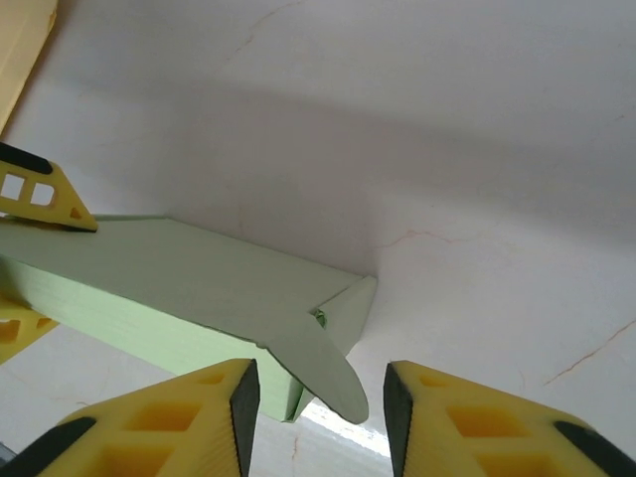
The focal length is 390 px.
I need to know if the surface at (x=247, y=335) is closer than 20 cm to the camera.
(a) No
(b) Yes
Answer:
(b) Yes
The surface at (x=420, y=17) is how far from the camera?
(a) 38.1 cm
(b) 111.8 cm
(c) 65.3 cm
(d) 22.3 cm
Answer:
(d) 22.3 cm
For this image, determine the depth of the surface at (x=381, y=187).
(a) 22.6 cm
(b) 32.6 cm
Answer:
(a) 22.6 cm
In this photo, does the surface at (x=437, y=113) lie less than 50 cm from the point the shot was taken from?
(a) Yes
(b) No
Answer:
(a) Yes
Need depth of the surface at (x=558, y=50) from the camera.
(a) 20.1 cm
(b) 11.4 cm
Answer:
(a) 20.1 cm
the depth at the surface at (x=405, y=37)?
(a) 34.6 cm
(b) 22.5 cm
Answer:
(b) 22.5 cm
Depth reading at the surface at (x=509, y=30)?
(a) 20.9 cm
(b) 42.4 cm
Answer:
(a) 20.9 cm
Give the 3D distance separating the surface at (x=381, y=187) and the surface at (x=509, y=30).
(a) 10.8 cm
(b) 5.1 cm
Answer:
(a) 10.8 cm
